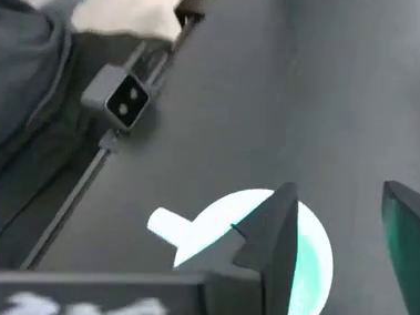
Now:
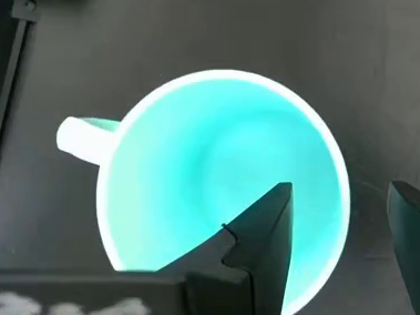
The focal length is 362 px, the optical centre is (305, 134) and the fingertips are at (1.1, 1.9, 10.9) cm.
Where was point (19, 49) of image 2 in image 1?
[95, 165]
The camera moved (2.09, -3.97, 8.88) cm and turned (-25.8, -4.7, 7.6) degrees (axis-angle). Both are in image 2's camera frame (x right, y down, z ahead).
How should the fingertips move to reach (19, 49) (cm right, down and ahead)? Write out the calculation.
Match in image 1: (95, 165)
Lens distortion: small
Without the rotation = (95, 165) rotated by (25.8, 4.7, -7.6) degrees = (119, 25)
Shift in x = 119 - 19 = 100 px
Pixels from centre = 119 - 305 = -186 px
Depth = (focal length × move right - pixels from centre × move ahead) / shift = (362 × 2.09 - (-186) × 8.88) / 100 = (756.58 - (-1651.68)) / 100 = 2408.26 / 100 = 24.1 cm
Right of the camera ≈ -19.4 cm
Down from the camera ≈ -5.8 cm
Offset = (right, down, depth) - fingertips = (-19.4, -5.8, 24.1) - (1.1, 1.9, 10.9) = (-20.5, -7.7, 13.2) cm
Would the fingertips close on that exact spot? no
